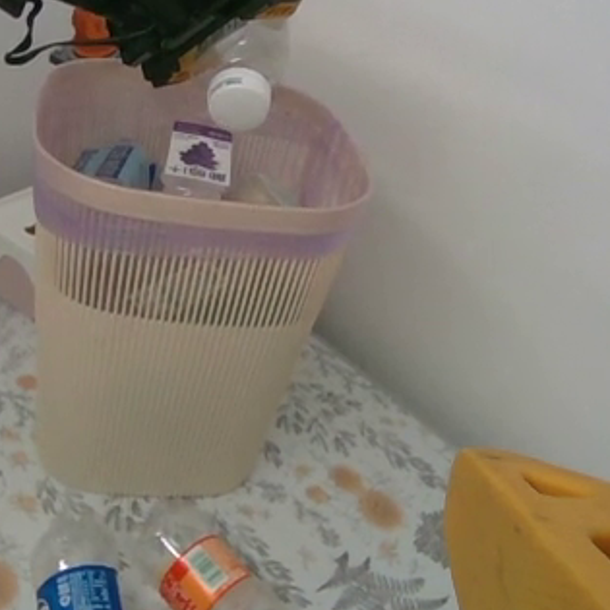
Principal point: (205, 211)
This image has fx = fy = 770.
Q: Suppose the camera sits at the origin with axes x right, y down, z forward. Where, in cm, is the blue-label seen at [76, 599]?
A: (-8.3, 25.1, 49.1)
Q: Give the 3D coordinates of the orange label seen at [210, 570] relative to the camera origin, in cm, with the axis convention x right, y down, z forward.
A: (0.3, 24.9, 52.6)
